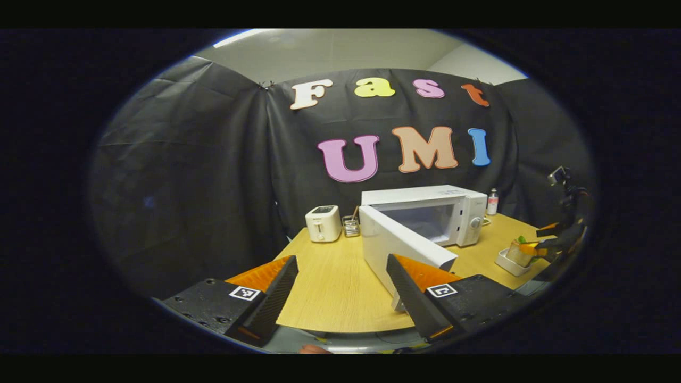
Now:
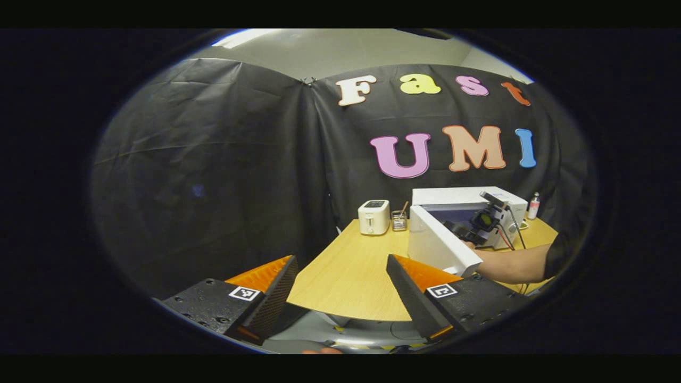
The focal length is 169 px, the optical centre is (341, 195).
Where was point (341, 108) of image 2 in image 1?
[292, 112]
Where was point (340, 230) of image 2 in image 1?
[290, 238]
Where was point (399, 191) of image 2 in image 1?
[347, 196]
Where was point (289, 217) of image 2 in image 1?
[233, 226]
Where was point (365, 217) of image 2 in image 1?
[313, 223]
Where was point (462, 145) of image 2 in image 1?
[411, 146]
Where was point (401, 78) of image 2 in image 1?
[357, 82]
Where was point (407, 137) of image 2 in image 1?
[356, 140]
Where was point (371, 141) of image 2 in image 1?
[319, 145]
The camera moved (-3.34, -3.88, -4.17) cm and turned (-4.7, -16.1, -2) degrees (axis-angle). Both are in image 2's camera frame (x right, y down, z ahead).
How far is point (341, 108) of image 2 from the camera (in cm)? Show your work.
In image 1: (292, 112)
Lens distortion: too large to triangulate
Depth ~ 88.5 cm
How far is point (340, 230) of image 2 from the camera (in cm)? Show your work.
In image 1: (290, 238)
Lens distortion: too large to triangulate
Depth ~ 109.0 cm
